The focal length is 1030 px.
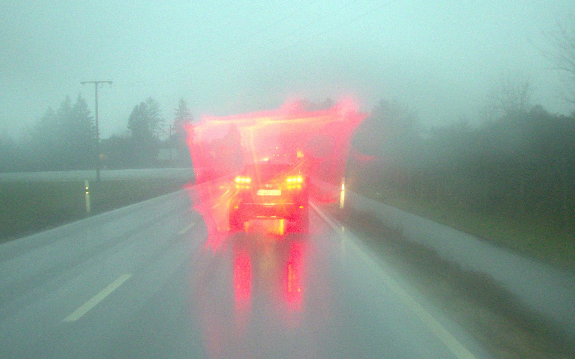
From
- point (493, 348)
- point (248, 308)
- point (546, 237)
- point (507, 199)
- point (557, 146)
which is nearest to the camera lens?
point (493, 348)

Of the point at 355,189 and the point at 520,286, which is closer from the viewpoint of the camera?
the point at 520,286

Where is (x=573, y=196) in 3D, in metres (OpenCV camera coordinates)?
(7.29, 0.51, 26.03)

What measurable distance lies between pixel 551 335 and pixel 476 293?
2874mm

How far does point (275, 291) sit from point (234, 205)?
1974mm

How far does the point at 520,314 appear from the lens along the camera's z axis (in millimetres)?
11117

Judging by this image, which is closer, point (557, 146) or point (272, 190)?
point (272, 190)

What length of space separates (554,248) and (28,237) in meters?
11.6

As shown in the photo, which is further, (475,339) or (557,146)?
(557,146)

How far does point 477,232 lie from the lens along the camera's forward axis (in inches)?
1025

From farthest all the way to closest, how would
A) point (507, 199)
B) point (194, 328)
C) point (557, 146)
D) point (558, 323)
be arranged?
point (557, 146)
point (507, 199)
point (558, 323)
point (194, 328)

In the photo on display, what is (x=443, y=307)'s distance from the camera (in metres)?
11.3

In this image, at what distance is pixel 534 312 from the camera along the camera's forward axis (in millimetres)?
10832

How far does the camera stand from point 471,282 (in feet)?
45.5

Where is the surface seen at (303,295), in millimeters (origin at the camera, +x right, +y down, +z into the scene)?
(374, 2476, 21417)

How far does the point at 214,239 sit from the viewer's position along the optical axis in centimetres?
2159

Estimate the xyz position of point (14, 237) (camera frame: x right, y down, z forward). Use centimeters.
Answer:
(-620, 142, 2348)

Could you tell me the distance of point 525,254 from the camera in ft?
66.6

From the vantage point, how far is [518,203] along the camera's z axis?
31432mm

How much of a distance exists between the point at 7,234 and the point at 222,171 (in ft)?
19.8

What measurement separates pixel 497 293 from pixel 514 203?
19894 mm

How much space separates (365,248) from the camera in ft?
58.3

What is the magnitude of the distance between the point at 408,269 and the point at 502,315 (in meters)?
4.14
